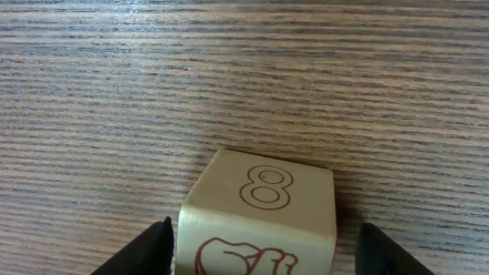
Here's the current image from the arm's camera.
Input: What's the distance from the claw tips to the pale wooden cube? Use centimetres.
Output: approx. 2.7 centimetres
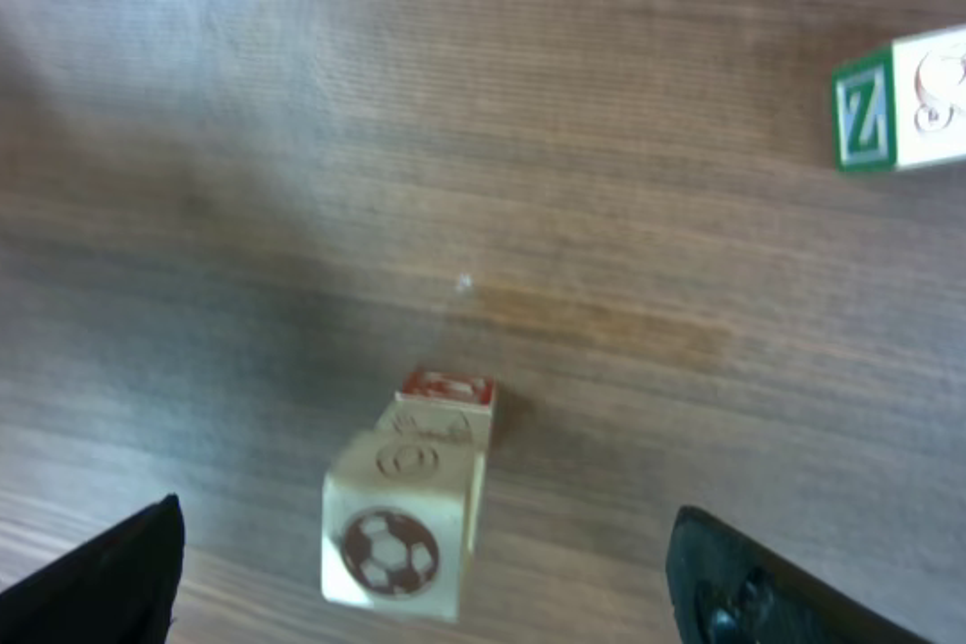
Input: What's the distance from the claw tips to the pale wooden cube located at 401,483? Use centimetres.
Output: approx. 2.8 centimetres
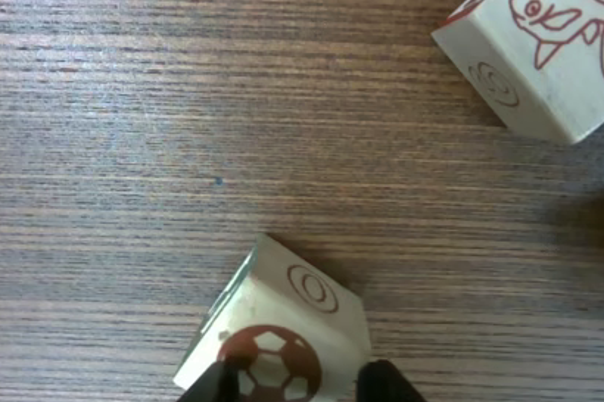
Input: What's the distance from the claw tips to the cube located at 581,21? Use centimetres.
Output: approx. 8.3 centimetres
